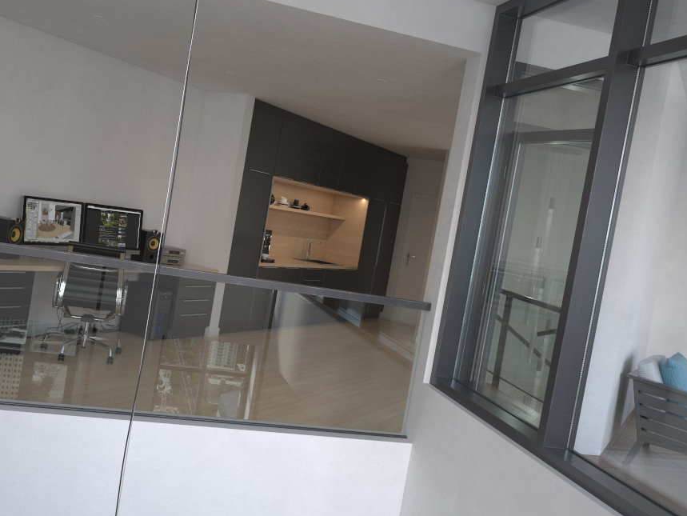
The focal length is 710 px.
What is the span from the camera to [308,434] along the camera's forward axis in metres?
4.39

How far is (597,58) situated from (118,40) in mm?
4031

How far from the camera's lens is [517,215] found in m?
4.07

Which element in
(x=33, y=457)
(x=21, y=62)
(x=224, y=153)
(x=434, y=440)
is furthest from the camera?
(x=224, y=153)

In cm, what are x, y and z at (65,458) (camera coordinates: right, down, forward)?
(-157, 113, 396)

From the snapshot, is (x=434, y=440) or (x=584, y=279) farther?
(x=434, y=440)

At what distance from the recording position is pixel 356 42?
183 inches

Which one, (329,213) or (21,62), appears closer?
(21,62)

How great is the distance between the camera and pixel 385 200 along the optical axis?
11186mm

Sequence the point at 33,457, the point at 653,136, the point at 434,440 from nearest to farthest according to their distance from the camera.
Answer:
the point at 653,136
the point at 33,457
the point at 434,440

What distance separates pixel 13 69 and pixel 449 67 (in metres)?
3.62

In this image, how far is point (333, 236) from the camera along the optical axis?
11.0m

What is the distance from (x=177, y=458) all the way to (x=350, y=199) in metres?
7.08

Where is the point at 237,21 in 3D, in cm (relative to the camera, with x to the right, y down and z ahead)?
(-70, -155, 460)

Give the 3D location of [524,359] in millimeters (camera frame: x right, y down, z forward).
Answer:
(957, 538, 3802)

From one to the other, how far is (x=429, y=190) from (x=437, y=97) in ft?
18.0

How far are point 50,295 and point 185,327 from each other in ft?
2.56

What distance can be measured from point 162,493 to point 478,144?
9.29 feet

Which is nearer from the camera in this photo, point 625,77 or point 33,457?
point 625,77

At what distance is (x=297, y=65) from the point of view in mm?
5698

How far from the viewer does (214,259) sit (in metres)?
7.82

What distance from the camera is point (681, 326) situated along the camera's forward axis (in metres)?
2.80

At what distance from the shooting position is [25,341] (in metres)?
3.94
